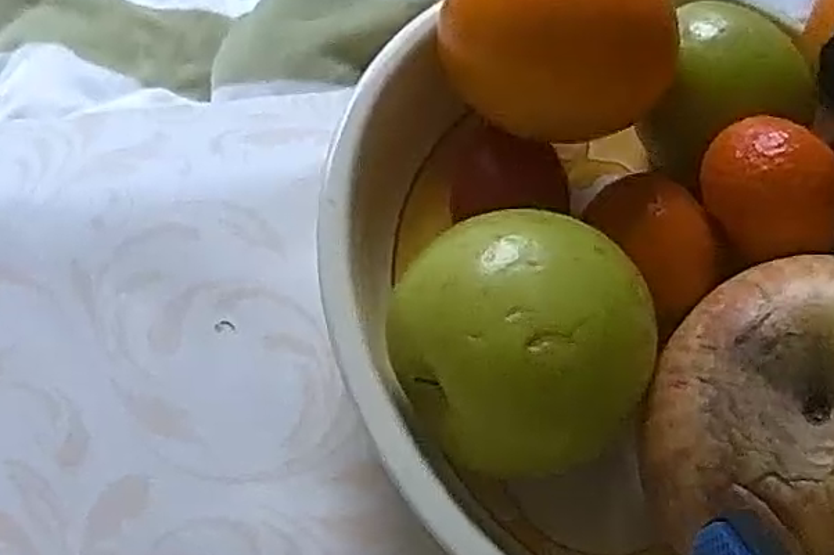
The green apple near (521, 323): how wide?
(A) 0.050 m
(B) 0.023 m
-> A
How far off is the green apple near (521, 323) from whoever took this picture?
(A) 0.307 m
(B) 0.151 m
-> B
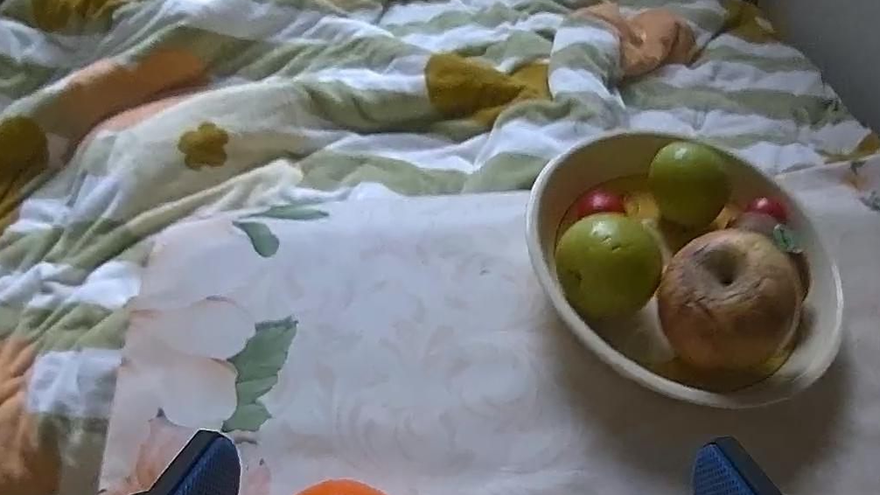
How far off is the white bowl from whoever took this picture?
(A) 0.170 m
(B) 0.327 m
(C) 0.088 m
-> B
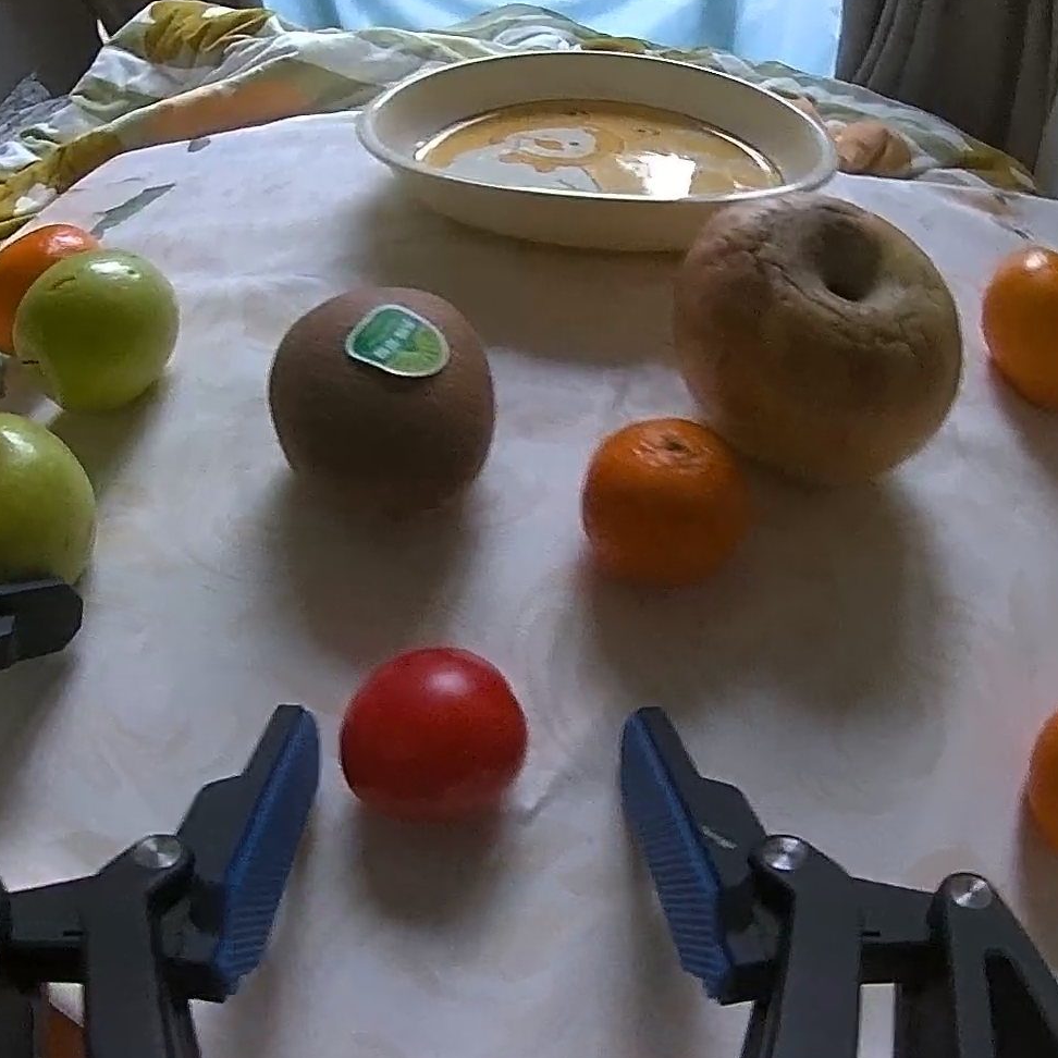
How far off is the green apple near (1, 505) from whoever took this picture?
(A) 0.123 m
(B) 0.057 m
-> A
